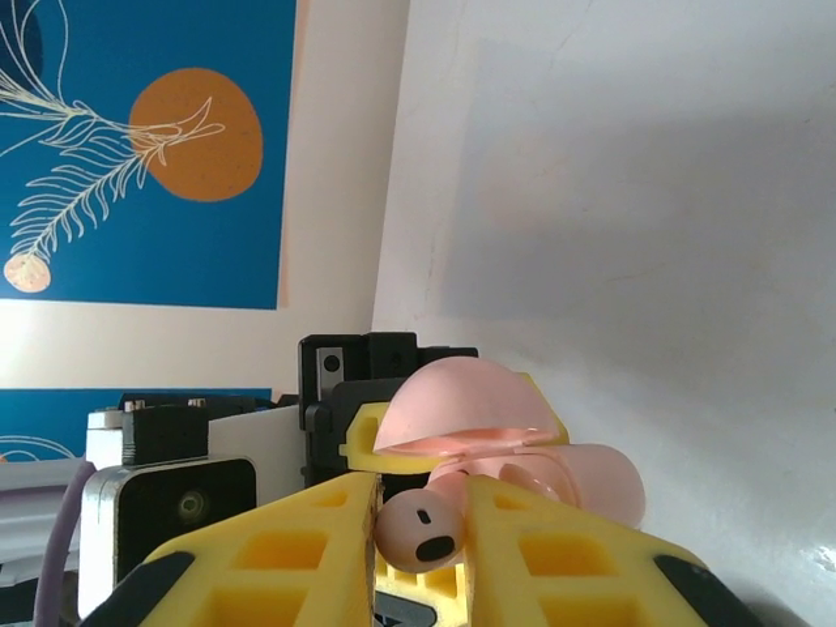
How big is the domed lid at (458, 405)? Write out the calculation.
Physical size ~ 3.3 cm
Edge pixels: (386, 412), (544, 398)
Size in the image = sqrt((544 - 386)**2 + (412 - 398)**2) = 159 px
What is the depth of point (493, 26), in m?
0.394
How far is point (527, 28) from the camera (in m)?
0.345
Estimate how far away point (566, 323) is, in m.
0.289
